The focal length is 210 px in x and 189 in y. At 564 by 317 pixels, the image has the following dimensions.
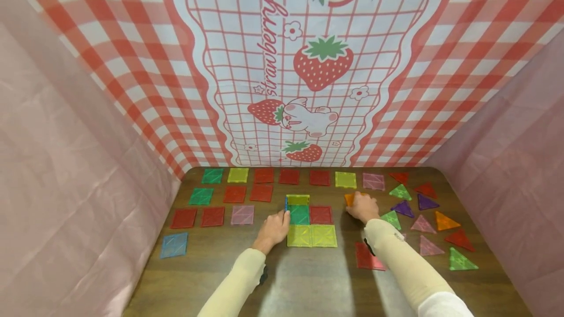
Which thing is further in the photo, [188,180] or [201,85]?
[188,180]

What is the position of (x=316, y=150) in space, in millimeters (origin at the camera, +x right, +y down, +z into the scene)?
(137, -30, 749)

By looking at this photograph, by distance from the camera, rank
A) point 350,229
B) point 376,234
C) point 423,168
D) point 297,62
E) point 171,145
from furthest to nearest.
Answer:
point 423,168, point 171,145, point 350,229, point 376,234, point 297,62

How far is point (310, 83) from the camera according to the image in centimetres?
49.8

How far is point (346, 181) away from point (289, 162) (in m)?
0.23

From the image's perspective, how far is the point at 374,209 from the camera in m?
0.61

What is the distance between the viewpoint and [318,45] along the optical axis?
16.59 inches

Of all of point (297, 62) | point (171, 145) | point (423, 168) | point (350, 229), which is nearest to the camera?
point (297, 62)

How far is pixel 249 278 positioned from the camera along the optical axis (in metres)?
0.45

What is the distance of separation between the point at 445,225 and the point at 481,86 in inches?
17.77

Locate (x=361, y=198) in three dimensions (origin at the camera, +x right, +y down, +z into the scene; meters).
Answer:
(0.255, 0.137, 0.648)

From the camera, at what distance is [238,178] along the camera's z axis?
32.74 inches

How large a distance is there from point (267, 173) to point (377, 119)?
445 mm

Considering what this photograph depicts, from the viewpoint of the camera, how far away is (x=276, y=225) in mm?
588

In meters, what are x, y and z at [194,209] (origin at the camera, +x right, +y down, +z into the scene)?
(-0.288, 0.198, 0.741)

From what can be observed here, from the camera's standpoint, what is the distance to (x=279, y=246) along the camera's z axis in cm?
64.9

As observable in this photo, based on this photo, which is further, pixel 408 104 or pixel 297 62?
pixel 408 104

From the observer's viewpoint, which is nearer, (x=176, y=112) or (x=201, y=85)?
(x=201, y=85)

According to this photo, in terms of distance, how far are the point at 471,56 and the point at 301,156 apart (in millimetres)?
523

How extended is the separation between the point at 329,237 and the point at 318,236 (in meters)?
0.03

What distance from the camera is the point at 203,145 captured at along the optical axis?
0.76 m

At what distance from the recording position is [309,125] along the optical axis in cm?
63.1

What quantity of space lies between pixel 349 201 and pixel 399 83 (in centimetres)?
43.0
